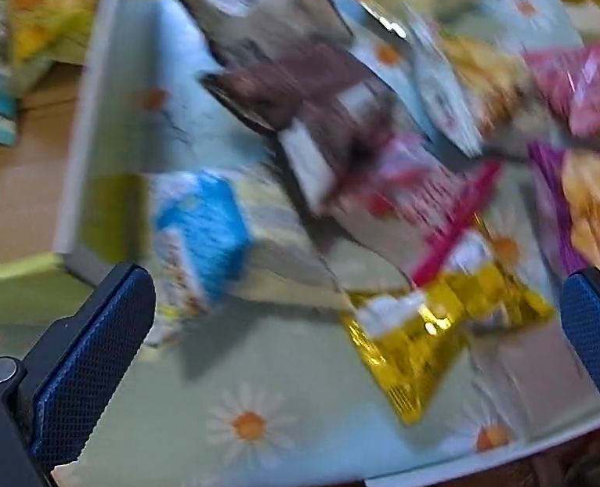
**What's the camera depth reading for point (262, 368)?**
13 inches

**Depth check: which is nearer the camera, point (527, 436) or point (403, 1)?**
point (527, 436)

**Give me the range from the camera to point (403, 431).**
12 inches

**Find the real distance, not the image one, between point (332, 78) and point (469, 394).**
9 inches

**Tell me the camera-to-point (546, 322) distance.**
12 inches

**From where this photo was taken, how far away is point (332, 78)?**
12 inches

